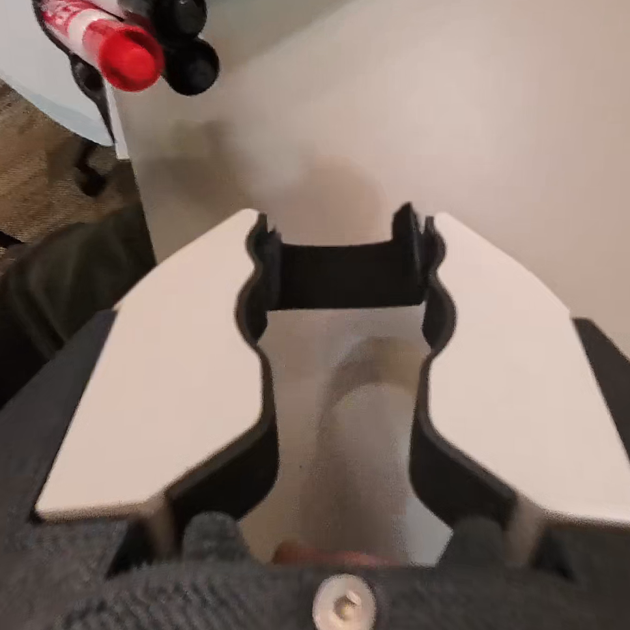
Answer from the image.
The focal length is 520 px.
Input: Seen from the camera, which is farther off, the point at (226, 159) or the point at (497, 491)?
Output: The point at (226, 159)
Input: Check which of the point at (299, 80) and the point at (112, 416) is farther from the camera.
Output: The point at (299, 80)
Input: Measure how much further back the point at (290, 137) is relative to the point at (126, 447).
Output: 16.3 centimetres
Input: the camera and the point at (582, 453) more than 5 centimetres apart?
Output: Yes
